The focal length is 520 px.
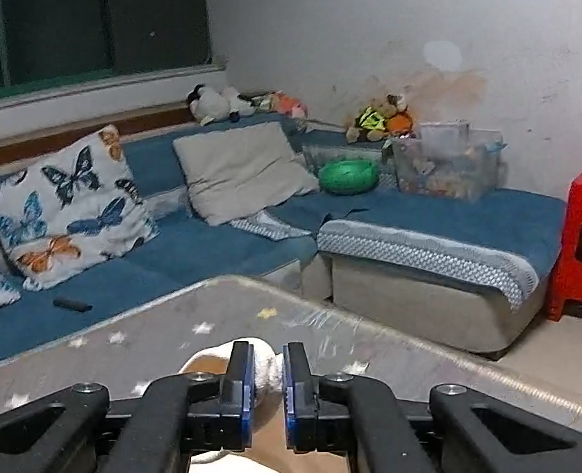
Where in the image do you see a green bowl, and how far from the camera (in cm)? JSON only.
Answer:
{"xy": [348, 176], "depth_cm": 220.6}

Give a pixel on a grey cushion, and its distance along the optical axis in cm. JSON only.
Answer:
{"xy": [237, 171], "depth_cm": 227.7}

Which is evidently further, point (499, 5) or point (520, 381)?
point (499, 5)

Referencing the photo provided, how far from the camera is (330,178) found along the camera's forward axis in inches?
87.86

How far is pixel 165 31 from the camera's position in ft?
9.536

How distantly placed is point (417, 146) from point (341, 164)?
1.181ft

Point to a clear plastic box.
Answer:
(449, 161)

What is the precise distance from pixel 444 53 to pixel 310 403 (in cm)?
226.2

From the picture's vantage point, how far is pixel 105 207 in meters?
1.874

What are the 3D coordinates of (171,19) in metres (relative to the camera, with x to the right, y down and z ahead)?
(-0.722, -1.333, 2.919)

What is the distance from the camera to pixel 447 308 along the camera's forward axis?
5.236ft

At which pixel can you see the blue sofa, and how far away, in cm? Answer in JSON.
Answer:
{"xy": [196, 255], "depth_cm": 181.1}

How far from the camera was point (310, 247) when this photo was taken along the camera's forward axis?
1.873 meters

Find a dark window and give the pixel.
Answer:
[43,19]

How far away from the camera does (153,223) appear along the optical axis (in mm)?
2033

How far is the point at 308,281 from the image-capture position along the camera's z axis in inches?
73.93

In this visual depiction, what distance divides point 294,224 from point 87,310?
85.8 cm

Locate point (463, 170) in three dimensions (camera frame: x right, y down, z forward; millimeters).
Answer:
(691, -261, 1974)

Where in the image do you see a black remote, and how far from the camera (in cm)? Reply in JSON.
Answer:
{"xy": [72, 305], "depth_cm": 144.5}

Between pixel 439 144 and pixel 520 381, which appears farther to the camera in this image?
pixel 439 144

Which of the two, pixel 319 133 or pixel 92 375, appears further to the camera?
pixel 319 133

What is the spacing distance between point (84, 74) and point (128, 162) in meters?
0.963

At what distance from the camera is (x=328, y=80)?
2593 millimetres
